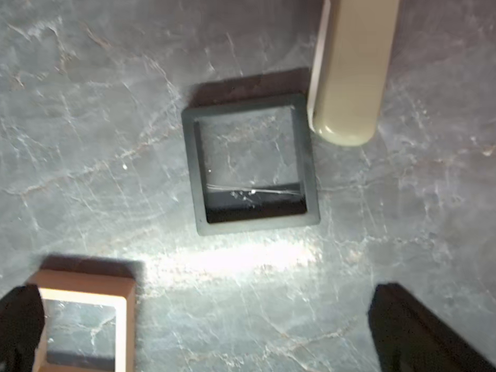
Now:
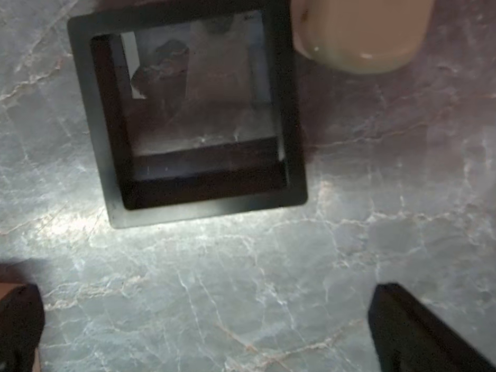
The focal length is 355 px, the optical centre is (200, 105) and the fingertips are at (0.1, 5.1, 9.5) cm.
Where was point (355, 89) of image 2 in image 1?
[349, 153]
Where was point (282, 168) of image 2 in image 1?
[304, 201]
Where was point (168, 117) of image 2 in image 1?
[232, 167]
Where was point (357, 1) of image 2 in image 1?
[340, 109]
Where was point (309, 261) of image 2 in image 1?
[324, 269]
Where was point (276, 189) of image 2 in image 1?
[300, 213]
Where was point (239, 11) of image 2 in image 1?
[277, 106]
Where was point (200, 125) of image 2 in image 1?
[251, 173]
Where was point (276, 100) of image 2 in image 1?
[300, 158]
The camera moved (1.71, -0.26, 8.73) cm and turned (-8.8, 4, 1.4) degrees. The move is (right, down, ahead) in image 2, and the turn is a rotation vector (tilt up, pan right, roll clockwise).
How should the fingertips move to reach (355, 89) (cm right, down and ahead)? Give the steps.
In image 1: (349, 153)
Lens distortion: small
With the camera's turn undone = (349, 153) rotated by (8.8, -4, -1.4) degrees = (320, 94)
Parallax in x = 320 - 355 = -35 px
Pixels from centre = 320 - 200 = 120 px
Depth = (focal length × move right - pixels from centre × move ahead) / parallax = (355 × 1.71 - 120 × 8.73) / (-35) = (607.05 - 1047.6) / (-35) = -440.55 / (-35) = 12.6 cm
Right of the camera = (x - centre x) × depth / focal length = (355 - 200) × 12.6 / 355 = 5.5 cm
Down from the camera = (y - centre y) × depth / focal length = (89 - 105) × 12.6 / 355 = -0.6 cm
Offset = (right, down, depth) - fingertips = (5.5, -0.6, 12.6) - (0.1, 5.1, 9.5) = (5.4, -5.7, 3.1) cm
Between the fingers? no
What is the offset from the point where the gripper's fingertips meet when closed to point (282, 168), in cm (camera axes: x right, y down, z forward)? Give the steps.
In image 1: (304, 201)
Lens distortion: small, but non-square pixels can throw off triangulation
Estimated depth ≈ 12.4 cm
Right of the camera ≈ 2.9 cm
Down from the camera ≈ 2.0 cm
Offset = (right, down, depth) - fingertips = (2.9, 2.0, 12.4) - (0.1, 5.1, 9.5) = (2.8, -3.1, 2.9) cm
Between the fingers? no
